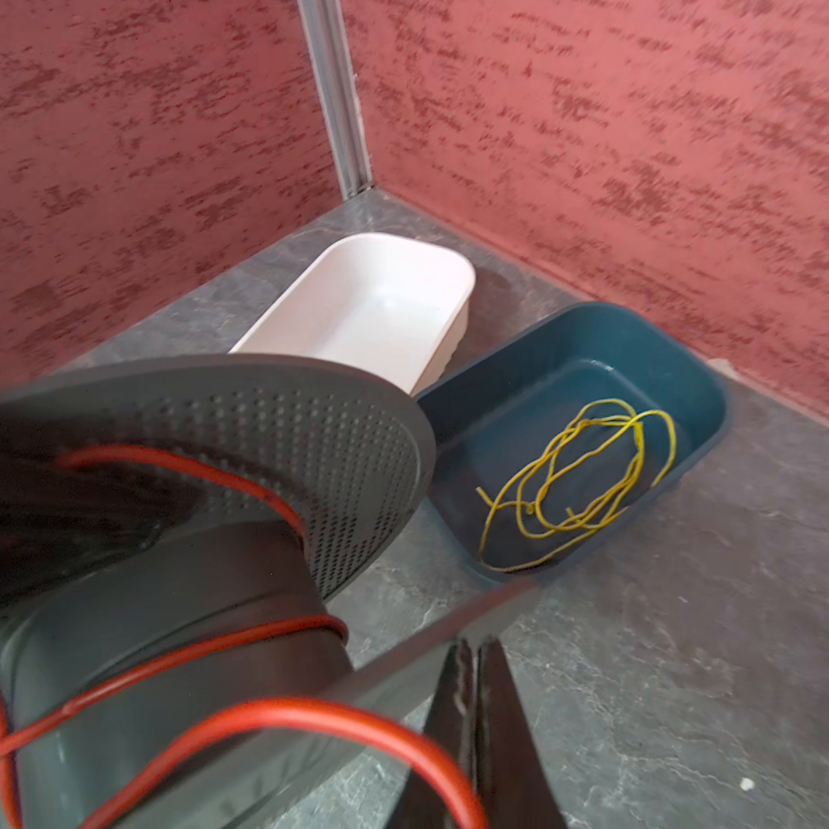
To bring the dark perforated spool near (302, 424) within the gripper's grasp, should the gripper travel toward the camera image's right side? no
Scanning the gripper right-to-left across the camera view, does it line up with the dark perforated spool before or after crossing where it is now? after
